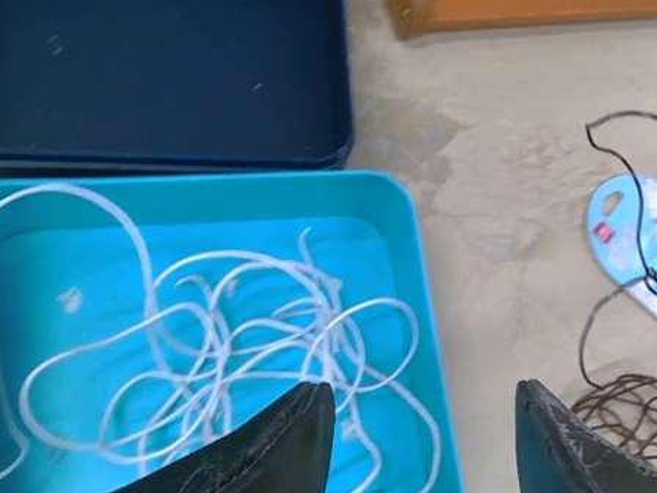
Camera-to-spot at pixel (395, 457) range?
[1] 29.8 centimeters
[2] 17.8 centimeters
1

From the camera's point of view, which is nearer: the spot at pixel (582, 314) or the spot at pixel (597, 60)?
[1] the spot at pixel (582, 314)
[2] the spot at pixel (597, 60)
1

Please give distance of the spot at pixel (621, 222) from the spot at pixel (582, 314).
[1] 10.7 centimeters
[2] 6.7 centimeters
2

